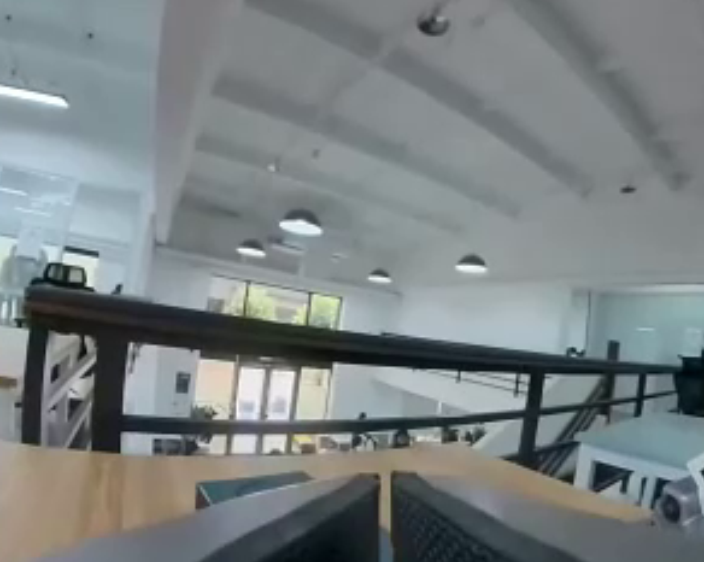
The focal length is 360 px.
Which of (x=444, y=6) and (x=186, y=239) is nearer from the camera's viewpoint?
(x=444, y=6)

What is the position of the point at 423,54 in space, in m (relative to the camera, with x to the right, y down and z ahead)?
(0.700, -2.354, 3.411)

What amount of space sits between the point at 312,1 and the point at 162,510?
3.779 metres

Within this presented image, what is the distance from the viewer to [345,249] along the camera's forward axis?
290.10 inches

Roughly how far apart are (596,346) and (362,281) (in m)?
4.538

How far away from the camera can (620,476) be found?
2.052 m

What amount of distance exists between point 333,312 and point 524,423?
6291mm

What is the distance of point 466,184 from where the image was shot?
6.035 metres

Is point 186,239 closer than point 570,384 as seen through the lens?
No

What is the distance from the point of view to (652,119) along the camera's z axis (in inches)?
128.33

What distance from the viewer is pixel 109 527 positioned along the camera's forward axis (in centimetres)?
36.3

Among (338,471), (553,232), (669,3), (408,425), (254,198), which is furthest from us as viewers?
(254,198)

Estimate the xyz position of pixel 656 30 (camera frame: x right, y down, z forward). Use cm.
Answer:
(249.7, -214.7, 213.4)

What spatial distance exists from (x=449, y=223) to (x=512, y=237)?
1333 millimetres

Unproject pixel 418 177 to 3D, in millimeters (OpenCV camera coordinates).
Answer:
(1093, -1746, 5953)

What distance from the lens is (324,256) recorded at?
7.254 m

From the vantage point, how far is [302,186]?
6.591m

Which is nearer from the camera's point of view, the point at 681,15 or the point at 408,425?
the point at 408,425

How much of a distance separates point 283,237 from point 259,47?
399.9 cm

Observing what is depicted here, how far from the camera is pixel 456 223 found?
7266mm

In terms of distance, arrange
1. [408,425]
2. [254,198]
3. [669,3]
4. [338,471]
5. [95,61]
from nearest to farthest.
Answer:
[338,471] < [408,425] < [669,3] < [95,61] < [254,198]

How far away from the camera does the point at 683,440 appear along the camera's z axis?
109.0 cm

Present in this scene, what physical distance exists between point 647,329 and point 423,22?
17.937 ft
